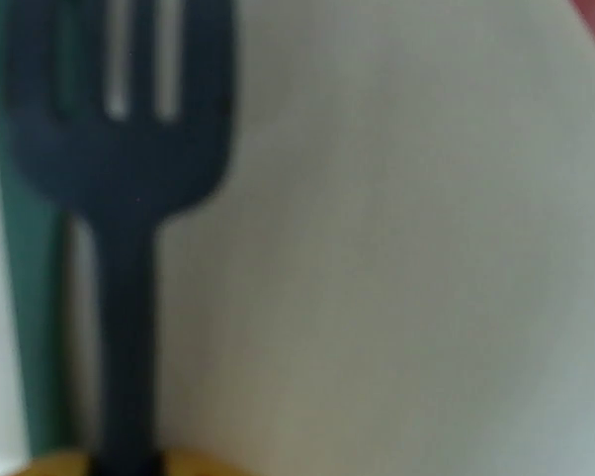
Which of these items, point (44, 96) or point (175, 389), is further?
point (175, 389)

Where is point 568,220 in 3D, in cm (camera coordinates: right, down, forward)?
(3.7, -0.1, 8.3)

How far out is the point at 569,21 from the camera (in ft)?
0.239

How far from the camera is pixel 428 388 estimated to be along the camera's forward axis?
0.092m

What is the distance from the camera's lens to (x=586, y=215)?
8.3 cm

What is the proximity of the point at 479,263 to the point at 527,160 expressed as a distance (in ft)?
0.048

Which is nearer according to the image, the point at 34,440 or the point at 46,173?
the point at 46,173

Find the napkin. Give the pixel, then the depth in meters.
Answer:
[424,276], 0.085 meters

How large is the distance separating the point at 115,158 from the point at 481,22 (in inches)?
1.77

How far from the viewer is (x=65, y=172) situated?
0.063m

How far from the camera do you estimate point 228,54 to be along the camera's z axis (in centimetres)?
6.3

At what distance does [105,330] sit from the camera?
7.1cm

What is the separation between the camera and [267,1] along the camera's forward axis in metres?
0.071

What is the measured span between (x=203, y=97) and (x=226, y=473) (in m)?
0.049

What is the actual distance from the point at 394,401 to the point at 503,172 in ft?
0.116

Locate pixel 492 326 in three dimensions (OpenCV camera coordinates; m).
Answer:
(0.028, 0.013, 0.089)

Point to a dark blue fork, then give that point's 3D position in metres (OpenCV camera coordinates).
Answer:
(126,167), at (-0.017, -0.007, 0.064)

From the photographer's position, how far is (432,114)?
0.252 ft
